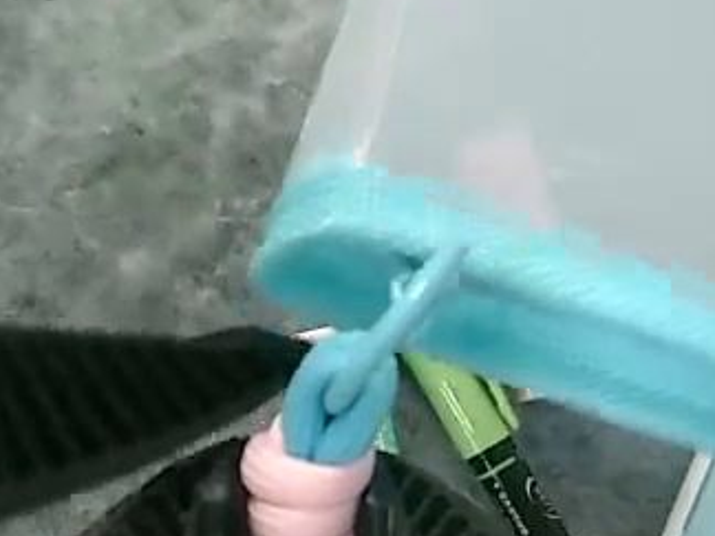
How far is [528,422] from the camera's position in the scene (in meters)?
0.230

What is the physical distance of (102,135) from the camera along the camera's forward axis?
230mm

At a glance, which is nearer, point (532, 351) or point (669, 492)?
point (532, 351)

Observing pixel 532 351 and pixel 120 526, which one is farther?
pixel 532 351

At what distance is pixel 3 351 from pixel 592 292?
0.268ft

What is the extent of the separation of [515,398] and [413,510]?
0.381 ft

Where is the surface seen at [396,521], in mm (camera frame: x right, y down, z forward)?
(4, 30, 114)

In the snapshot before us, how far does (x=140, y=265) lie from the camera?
22.7 cm

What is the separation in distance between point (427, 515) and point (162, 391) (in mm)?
36

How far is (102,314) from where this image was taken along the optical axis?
0.225 m

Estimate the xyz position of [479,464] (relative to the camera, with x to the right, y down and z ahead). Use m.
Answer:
(0.028, 0.045, 0.224)

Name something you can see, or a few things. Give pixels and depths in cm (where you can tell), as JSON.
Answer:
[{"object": "pouch", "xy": [687, 73]}, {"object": "green highlighter", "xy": [471, 415], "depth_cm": 22.2}]

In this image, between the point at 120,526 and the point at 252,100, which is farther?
the point at 252,100

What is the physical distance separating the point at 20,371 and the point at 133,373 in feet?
0.045

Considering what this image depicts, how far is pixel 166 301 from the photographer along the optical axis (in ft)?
0.743

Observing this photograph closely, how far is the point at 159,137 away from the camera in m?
0.231

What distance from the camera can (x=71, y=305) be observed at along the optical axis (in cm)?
22.5

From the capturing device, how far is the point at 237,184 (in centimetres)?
23.1
